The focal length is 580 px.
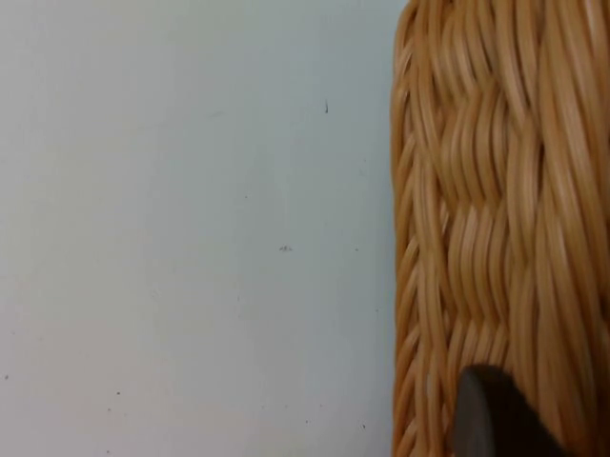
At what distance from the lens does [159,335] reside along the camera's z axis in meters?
0.241

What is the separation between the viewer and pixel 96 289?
0.229 m

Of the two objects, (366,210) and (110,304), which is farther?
(366,210)

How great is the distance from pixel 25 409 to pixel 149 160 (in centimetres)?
10.6

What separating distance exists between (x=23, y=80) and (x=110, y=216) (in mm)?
59

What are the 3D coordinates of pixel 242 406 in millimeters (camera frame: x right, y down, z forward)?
(-29, 74, 259)

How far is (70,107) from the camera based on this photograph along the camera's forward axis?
0.228 meters

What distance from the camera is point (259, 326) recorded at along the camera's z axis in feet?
0.873

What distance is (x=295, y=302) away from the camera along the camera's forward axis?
0.277 m

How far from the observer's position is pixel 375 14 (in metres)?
0.308

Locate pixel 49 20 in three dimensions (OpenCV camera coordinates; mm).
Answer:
(-99, -84, 226)

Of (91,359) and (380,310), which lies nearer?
(91,359)

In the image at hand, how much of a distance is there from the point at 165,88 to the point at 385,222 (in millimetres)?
130

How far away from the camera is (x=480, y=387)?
0.130 m

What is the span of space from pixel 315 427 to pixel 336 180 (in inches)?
4.74

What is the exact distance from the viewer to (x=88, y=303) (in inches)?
8.93

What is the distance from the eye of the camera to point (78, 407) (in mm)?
223

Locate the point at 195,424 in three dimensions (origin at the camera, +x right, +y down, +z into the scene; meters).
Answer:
(-0.047, 0.078, 0.248)

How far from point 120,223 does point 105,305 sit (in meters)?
0.033

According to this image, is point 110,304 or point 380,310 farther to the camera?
point 380,310
